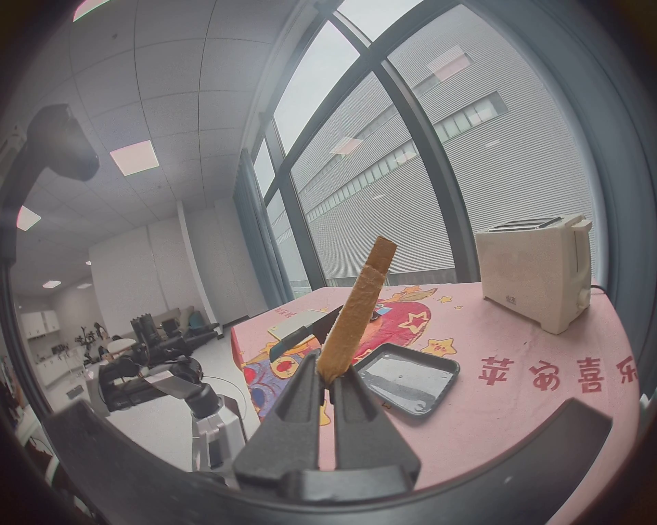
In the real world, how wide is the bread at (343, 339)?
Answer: 1.2 centimetres
